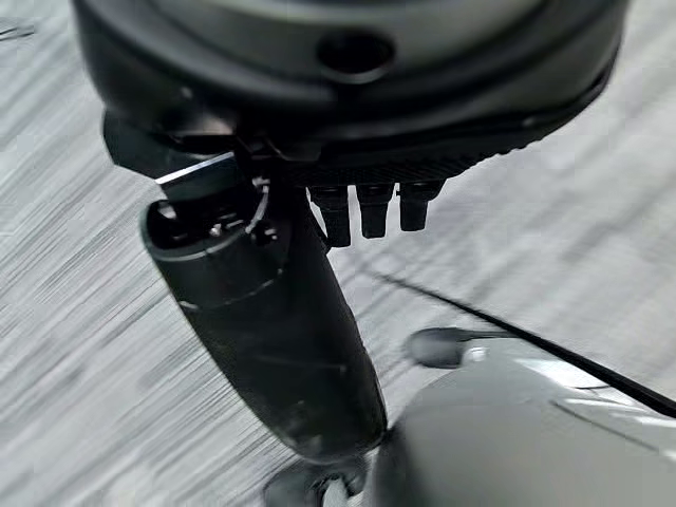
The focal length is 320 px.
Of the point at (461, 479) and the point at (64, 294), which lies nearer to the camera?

The point at (461, 479)

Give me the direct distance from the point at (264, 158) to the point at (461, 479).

4.9 in

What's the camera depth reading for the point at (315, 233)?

3.2 in

